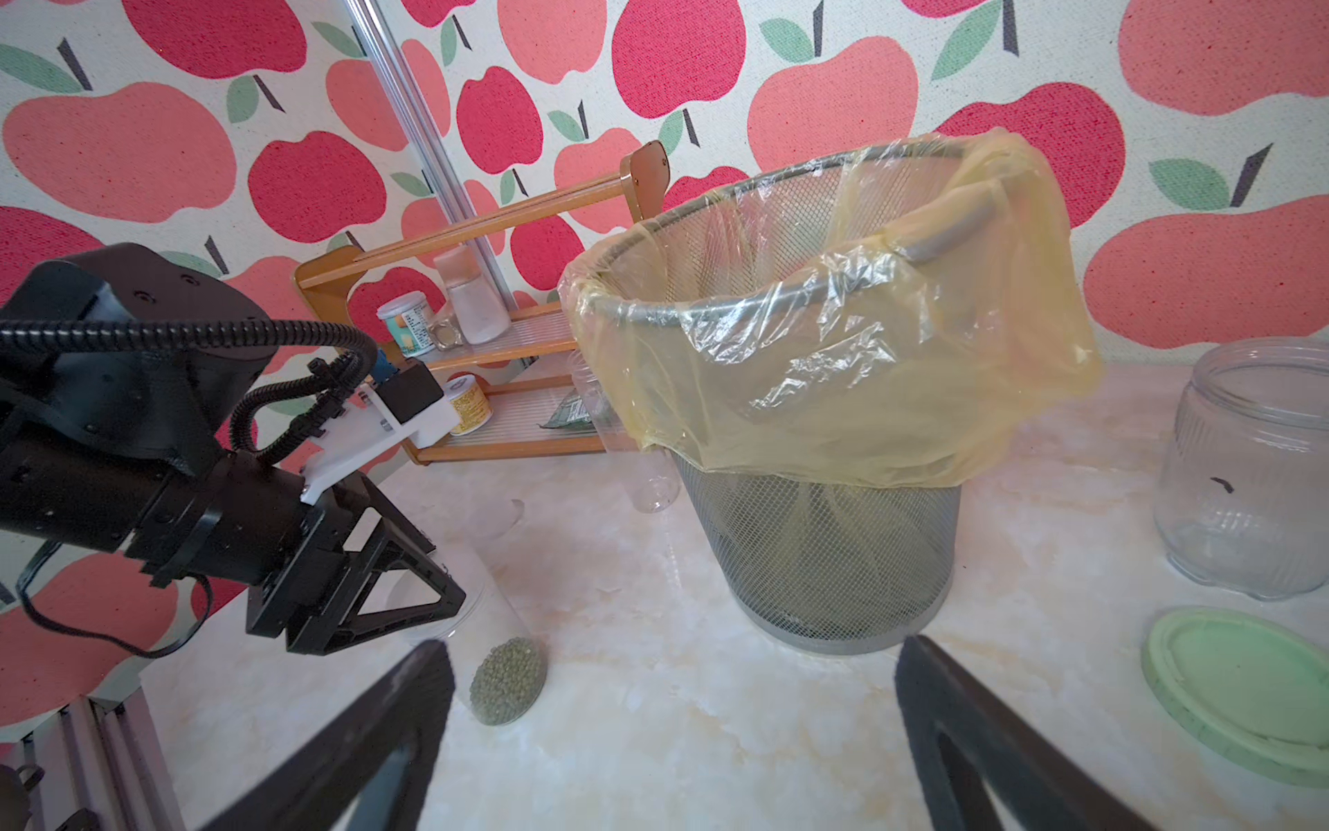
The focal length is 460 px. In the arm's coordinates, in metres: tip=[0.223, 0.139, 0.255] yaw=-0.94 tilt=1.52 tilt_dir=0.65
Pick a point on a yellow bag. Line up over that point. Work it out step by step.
Yellow bag: pixel (833, 324)
Spot straight below the gripper: below the image
Gap right in the image: about 0.066 m
Gap up in the image: about 0.107 m
Image right, in the arm's axes = (cos(yaw), sin(yaw)) = (cos(-0.94), sin(-0.94)) = (0.590, -0.808)
Image up, in the arm's axes = (-sin(yaw), cos(yaw)) = (0.808, 0.590)
Move = gap right * image right + gap up * image up = 0.066 * (0.590, -0.808) + 0.107 * (0.808, 0.590) = (0.125, 0.010) m
Goal = tip + move = (0.223, 0.139) + (0.125, 0.010) = (0.348, 0.149) m
Distance to move = sqrt(0.125^2 + 0.010^2) = 0.125 m
Lined up before the move (within 0.02 m)? 0.125 >= 0.02, so no
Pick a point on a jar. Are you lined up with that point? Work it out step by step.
Jar: pixel (495, 656)
Spot straight below the gripper: below the image
Gap right in the image: about -0.192 m
Gap up in the image: about 0.155 m
Image right, in the arm's axes = (cos(yaw), sin(yaw)) = (cos(-0.94), sin(-0.94)) = (0.590, -0.808)
Image up, in the arm's axes = (-sin(yaw), cos(yaw)) = (0.808, 0.590)
Move = gap right * image right + gap up * image up = -0.192 * (0.590, -0.808) + 0.155 * (0.808, 0.590) = (0.012, 0.247) m
Goal = tip + move = (0.223, 0.139) + (0.012, 0.247) = (0.235, 0.386) m
Distance to move = sqrt(0.012^2 + 0.247^2) = 0.247 m
Lined up (within 0.02 m)? 0.247 >= 0.02, so no
